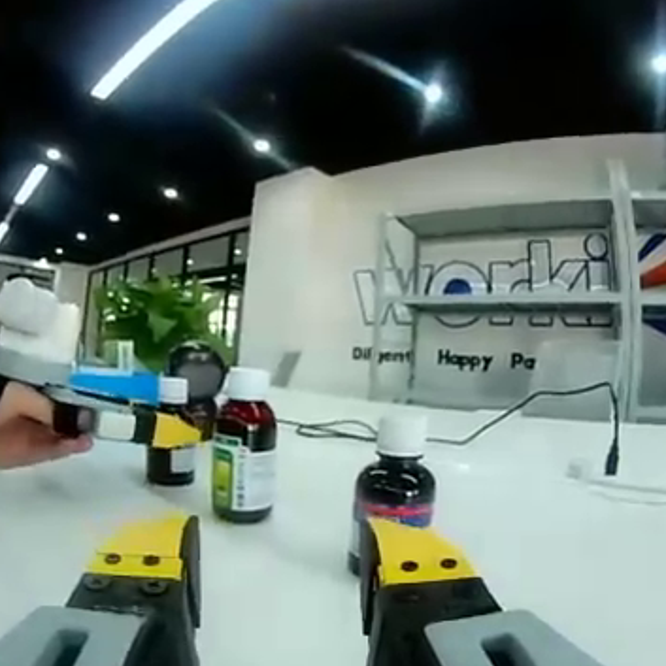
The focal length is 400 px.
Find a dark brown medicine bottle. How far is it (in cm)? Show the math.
Pixel: (246, 427)
Opposite edges: (214, 445), (276, 445)
Apparent size = 276 - 214 = 62 px
True size: about 4.5 cm
Depth = focal length * true size / apparent size = 400 * 4.5 / 62 = 29.0 cm
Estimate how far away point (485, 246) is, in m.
2.52
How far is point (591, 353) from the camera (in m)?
1.41
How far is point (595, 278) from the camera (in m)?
2.00
